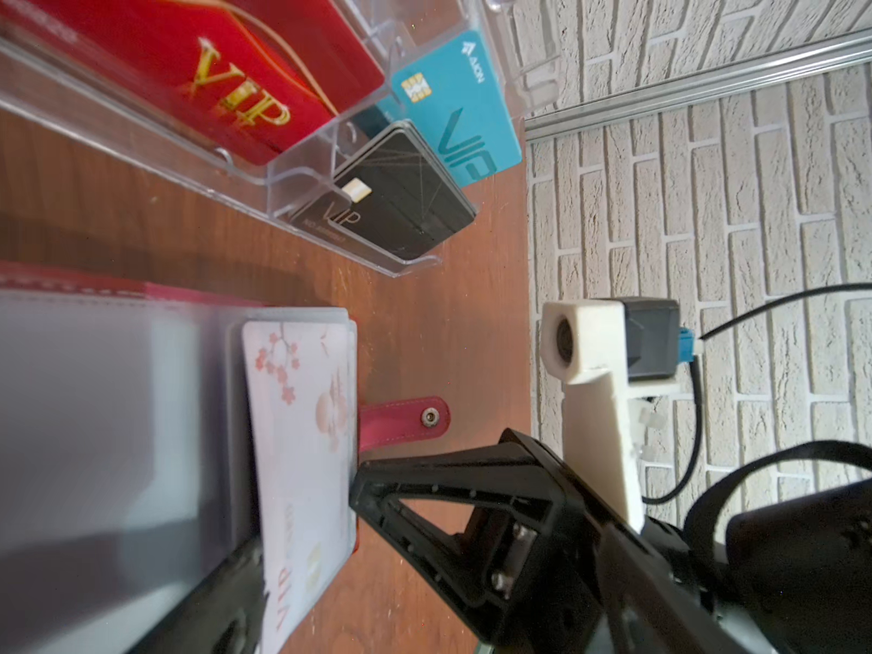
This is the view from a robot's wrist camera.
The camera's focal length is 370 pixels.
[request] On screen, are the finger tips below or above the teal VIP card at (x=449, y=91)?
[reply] Below
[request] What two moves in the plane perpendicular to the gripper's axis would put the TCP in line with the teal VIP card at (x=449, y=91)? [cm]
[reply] Right: 0.8 centimetres, then up: 10.4 centimetres
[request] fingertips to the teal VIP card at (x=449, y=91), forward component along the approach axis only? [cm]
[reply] 10.1 centimetres
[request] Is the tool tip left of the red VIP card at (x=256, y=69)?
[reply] No
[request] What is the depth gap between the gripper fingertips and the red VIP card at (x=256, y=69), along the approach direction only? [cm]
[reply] 5.2 centimetres
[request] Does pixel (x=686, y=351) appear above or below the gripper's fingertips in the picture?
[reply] Above
